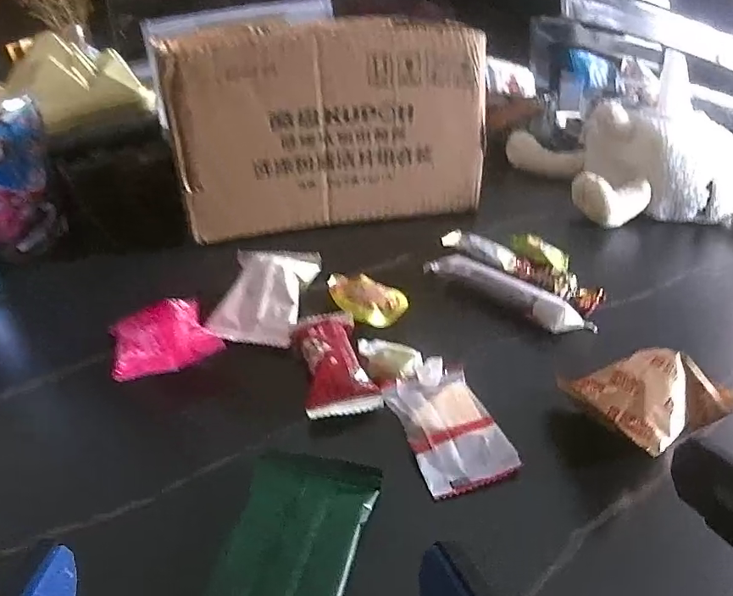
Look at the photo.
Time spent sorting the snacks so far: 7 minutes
**Question:** please estimate depth for the spot at pixel x=129, y=460
Use cm.
**Answer:** Looks like 20.8 centimetres.

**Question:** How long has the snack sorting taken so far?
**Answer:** 7 minutes

**Question:** camera to the green packet located at x=284, y=565 distance pls
Use cm.
**Answer:** About 16.0 centimetres from the camera.

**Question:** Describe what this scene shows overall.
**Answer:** Various small wrapped snacks and sweets in different colours are scattered on a dark, veined tabletop. A brown cardboard box with printed writing stands behind them, with a white fluffy object to its right and other clutter in the background.

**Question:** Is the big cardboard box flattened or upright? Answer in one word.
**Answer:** Upright

**Question:** how much farther is the spot at pixel x=649, y=357 compared to the spot at pixel x=651, y=436
Use cm.
**Answer:** Depth difference is 3.1 centimetres.

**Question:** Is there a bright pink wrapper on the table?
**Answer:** Yes, there is a bright pink wrapper on the left side of the table.

**Question:** In the actual world, the spot at pixel x=426, y=69 is how far from the green packet located at x=284, y=565? Use cm.
**Answer:** 33.2 centimetres

